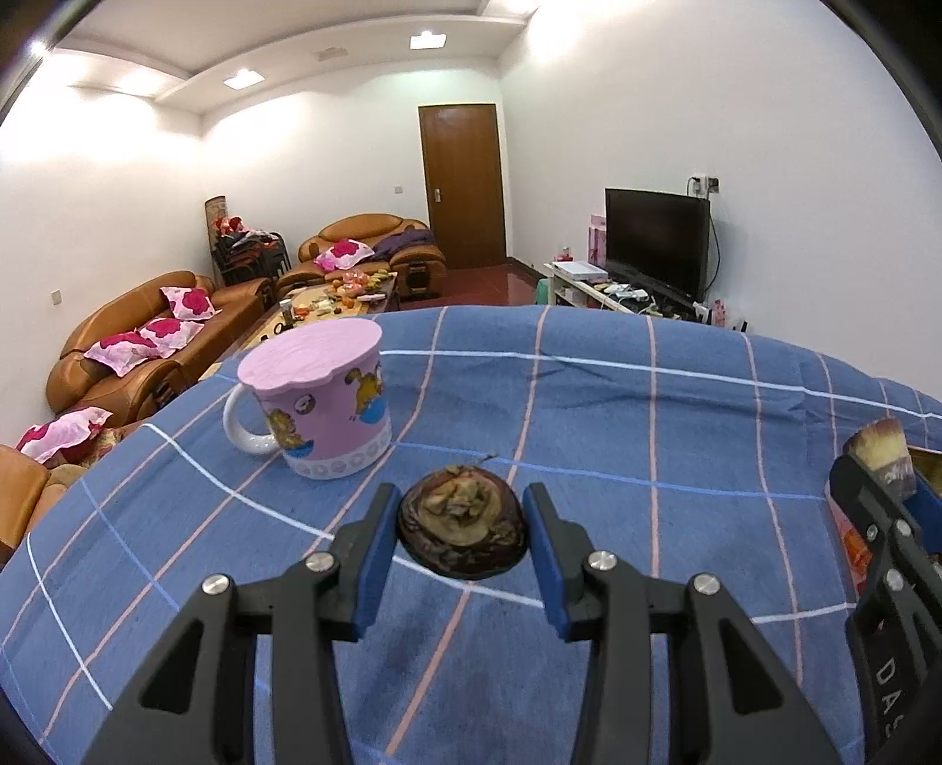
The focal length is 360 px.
**What's the range from the camera to the blue checked cloth? (in mm) Answer in JSON.**
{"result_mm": 213}

**is the brown round fruit at pixel column 463, row 524 over 81 mm wide
Answer in JSON.**
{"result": false}

**What's the range from the camera to the brown round fruit at pixel column 463, row 524? (in mm) Answer in JSON.**
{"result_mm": 101}

**What's the distance between the brown round fruit at pixel column 463, row 524 and the blue checked cloth at pixel column 692, row 445? (in mm) Answer in JSON.**
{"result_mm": 196}

